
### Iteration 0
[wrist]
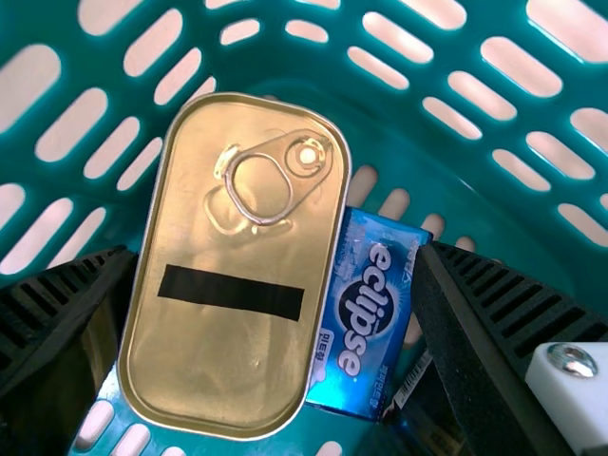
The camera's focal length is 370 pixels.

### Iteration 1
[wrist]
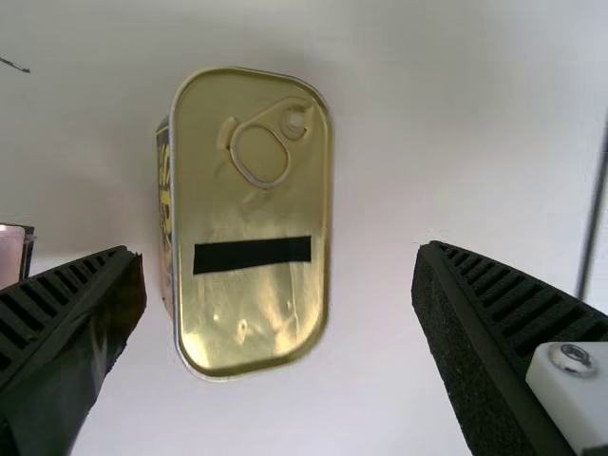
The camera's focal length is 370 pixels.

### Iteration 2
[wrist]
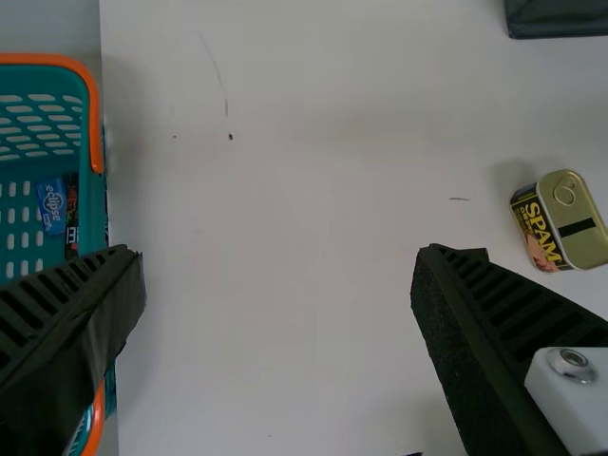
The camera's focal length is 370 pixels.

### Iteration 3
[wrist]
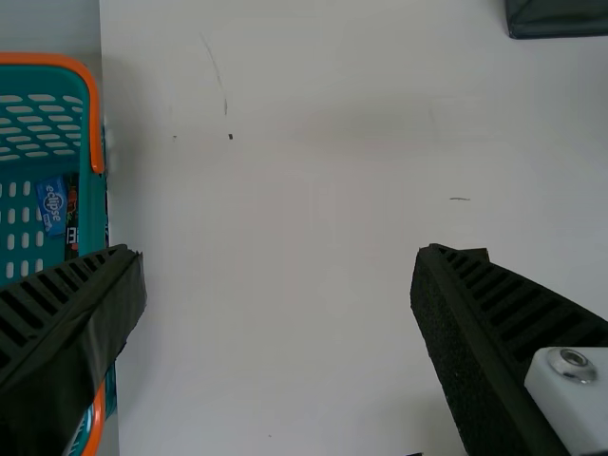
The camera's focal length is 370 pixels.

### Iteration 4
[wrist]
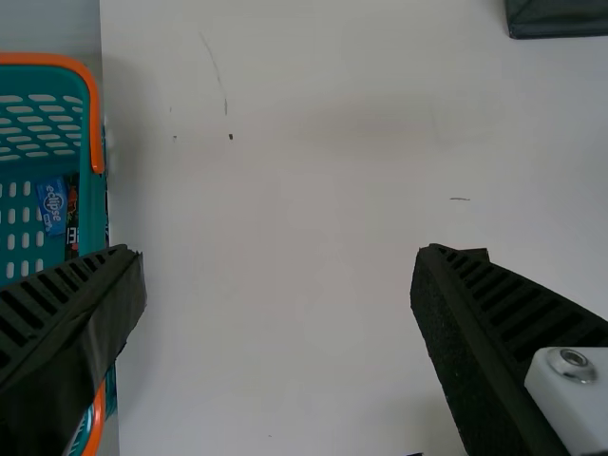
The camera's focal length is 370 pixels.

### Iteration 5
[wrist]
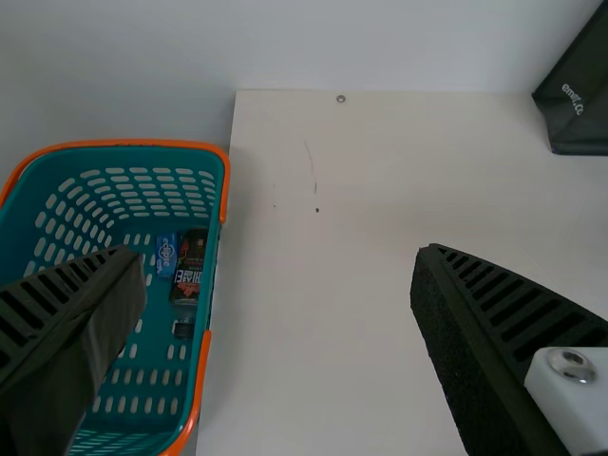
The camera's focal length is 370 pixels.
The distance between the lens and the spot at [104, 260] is 10.1 cm.
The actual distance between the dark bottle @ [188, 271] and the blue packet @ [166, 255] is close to 7.7 cm.
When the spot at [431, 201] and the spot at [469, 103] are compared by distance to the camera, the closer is the spot at [431, 201].
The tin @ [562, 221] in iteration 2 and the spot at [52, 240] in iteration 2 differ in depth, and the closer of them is the tin @ [562, 221] in iteration 2.
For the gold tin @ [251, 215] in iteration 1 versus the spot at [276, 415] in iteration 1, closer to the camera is the gold tin @ [251, 215] in iteration 1.
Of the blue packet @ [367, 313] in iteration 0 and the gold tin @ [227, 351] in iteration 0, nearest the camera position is the gold tin.
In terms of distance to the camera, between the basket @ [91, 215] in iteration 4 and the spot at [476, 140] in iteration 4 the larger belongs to the spot at [476, 140] in iteration 4.
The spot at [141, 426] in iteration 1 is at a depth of 15.8 cm.
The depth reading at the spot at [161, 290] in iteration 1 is 15.5 cm.
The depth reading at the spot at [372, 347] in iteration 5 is 42.3 cm.
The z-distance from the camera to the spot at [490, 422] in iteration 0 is 6.7 cm.
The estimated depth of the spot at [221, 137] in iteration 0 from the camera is 11.3 cm.
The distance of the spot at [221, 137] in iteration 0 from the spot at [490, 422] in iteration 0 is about 9.8 cm.
